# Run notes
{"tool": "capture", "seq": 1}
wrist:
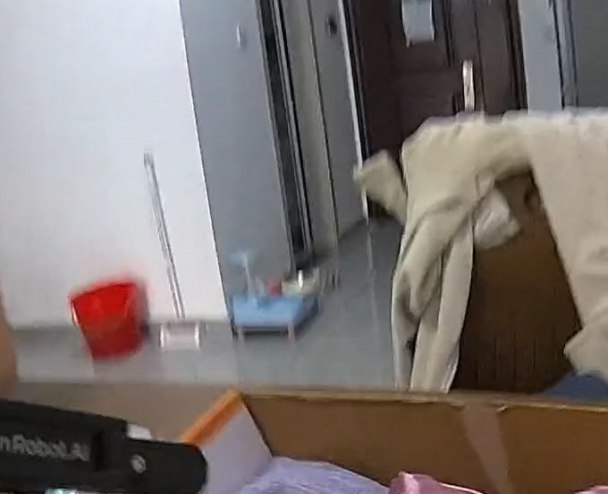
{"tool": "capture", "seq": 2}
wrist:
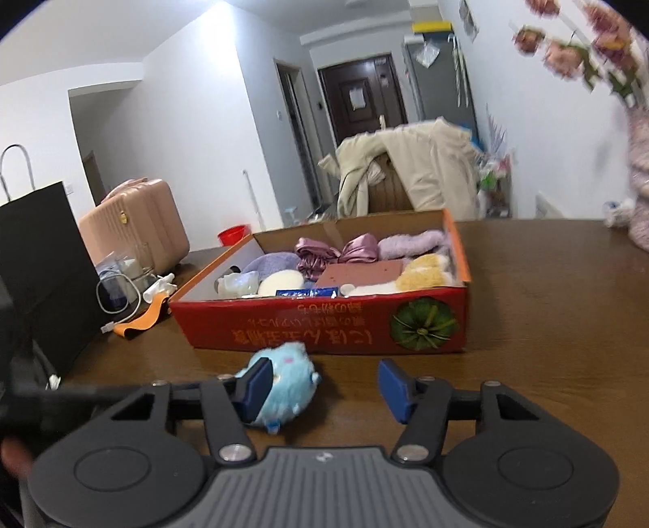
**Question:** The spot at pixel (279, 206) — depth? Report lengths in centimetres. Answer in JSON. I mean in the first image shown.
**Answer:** {"result_cm": 350}

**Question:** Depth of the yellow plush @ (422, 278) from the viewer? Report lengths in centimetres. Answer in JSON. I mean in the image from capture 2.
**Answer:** {"result_cm": 27}

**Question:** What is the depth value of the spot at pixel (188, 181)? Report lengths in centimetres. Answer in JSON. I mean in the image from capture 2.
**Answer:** {"result_cm": 293}

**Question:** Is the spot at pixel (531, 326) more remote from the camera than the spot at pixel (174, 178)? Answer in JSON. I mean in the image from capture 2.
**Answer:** {"result": false}

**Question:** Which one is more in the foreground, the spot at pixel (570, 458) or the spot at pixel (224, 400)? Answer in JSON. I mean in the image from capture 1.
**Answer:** {"result": "spot at pixel (570, 458)"}

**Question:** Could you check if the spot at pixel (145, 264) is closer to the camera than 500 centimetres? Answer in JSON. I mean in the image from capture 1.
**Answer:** {"result": true}

